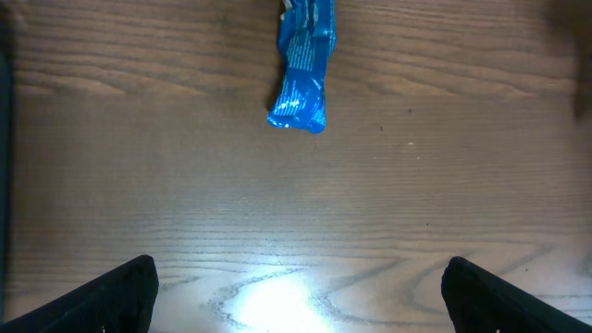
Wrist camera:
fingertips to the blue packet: right by 0.8 cm, up by 5.6 cm and forward by 23.0 cm
